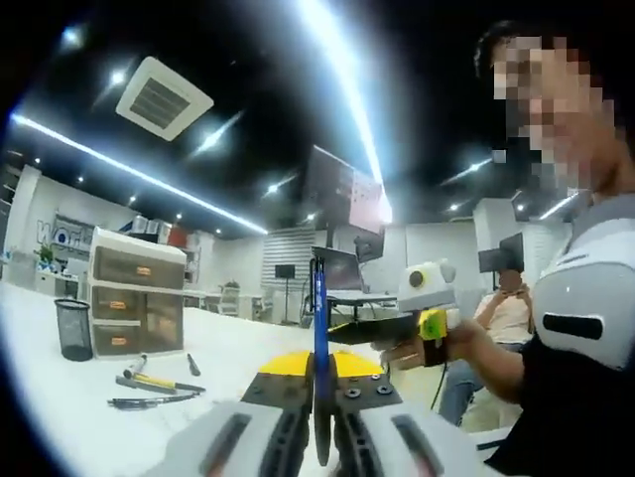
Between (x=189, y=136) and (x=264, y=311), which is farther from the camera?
(x=264, y=311)

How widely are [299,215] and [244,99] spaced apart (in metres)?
3.13

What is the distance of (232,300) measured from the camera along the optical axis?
3775 mm

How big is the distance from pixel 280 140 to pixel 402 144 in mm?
1649

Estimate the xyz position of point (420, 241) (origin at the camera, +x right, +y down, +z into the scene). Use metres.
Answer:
(2.285, -0.238, 4.495)

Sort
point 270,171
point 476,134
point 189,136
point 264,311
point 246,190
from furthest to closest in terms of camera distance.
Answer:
point 264,311
point 246,190
point 270,171
point 189,136
point 476,134

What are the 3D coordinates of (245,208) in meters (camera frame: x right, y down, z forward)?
(-1.724, -0.993, 4.443)

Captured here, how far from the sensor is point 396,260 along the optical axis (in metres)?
4.67

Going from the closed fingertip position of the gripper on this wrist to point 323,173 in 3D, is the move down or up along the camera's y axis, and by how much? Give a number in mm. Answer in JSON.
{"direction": "up", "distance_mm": 428}

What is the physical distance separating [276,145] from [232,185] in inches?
54.74

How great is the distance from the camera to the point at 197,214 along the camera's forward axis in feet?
15.10

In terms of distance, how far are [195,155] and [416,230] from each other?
475.0cm

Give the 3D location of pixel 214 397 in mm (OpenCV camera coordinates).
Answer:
(-144, 194, 205)

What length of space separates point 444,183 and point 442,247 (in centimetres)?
165.1

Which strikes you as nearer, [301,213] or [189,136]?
[189,136]

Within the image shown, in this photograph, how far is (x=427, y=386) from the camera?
55.89 inches

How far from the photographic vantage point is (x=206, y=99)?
1.31 metres

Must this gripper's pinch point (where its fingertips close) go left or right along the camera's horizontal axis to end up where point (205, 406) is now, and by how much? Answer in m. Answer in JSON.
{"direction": "left", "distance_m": 0.138}

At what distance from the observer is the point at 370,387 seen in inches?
2.52

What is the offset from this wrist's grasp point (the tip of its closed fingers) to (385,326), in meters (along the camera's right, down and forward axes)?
(0.077, 0.037, 0.103)

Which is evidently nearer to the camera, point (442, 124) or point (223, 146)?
point (442, 124)

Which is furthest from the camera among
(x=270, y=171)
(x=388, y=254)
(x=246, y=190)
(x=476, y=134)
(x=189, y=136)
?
(x=388, y=254)

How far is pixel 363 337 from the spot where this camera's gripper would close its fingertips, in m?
0.11

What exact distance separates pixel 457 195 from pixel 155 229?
22.237 feet

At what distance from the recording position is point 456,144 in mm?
2172

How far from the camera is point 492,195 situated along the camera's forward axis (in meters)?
3.00

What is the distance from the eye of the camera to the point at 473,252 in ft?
12.26
